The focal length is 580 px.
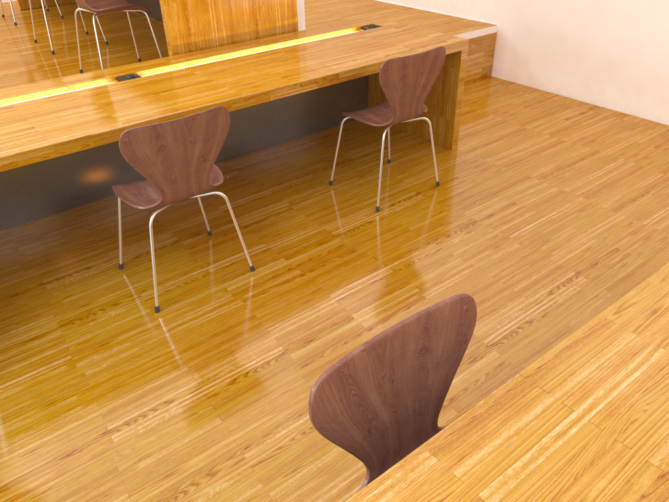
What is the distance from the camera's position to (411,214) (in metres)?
2.70

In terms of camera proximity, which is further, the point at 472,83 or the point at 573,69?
the point at 472,83

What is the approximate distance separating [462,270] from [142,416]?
1302 millimetres

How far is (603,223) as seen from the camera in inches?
102

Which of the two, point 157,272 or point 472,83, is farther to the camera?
point 472,83

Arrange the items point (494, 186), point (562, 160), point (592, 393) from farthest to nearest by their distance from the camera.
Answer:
point (562, 160)
point (494, 186)
point (592, 393)

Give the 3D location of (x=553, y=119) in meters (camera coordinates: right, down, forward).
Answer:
(1.38, -0.83, 3.67)

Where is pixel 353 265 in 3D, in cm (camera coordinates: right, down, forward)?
(8, 6, 237)

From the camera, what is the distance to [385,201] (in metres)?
2.81

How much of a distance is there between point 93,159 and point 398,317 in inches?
66.5

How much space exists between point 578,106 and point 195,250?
9.12 feet

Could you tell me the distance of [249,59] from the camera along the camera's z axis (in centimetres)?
275

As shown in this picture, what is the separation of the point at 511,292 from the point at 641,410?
126 cm

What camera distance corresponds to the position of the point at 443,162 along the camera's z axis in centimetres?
317

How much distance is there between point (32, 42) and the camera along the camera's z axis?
13.3 ft

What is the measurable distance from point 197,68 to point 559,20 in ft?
8.41

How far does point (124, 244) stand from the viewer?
253 centimetres

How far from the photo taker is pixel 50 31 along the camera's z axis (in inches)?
171

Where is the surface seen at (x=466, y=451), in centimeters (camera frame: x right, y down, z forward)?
(20, 31, 88)

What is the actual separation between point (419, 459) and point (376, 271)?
4.82 feet

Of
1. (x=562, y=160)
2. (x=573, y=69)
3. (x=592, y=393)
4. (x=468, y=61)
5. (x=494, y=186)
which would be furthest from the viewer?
(x=468, y=61)

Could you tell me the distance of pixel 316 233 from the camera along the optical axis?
2.57 meters

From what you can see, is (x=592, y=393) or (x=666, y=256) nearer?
(x=592, y=393)
